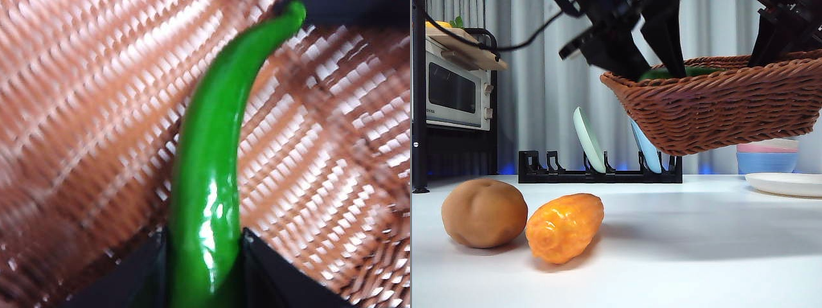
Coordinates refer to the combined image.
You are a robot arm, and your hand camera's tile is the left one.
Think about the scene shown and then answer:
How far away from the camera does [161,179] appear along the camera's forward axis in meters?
0.182

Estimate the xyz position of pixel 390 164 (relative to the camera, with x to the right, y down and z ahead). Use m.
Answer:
(0.105, 0.006, 0.208)

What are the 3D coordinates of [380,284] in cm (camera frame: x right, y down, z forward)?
(8.8, 6.5, 18.2)

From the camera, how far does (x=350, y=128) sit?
209mm

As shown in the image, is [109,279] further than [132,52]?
No

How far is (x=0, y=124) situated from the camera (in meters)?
0.167

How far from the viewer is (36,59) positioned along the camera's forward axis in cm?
17.5

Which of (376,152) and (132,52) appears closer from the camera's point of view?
(132,52)

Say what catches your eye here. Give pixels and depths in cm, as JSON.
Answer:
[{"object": "basket", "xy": [62, 118], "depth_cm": 17.6}, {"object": "glossy green cucumber", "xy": [209, 175], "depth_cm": 12.4}]

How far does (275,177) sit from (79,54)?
119mm

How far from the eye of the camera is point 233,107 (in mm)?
138

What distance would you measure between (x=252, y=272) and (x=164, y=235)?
0.032 metres

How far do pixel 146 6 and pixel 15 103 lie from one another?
7.9cm

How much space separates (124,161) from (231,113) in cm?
6.8

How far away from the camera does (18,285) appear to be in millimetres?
121

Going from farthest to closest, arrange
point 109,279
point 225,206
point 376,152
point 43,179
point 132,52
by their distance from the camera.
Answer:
point 376,152 > point 132,52 > point 43,179 > point 225,206 > point 109,279

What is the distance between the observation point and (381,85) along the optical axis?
18.8 cm

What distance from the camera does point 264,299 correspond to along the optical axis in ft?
0.325
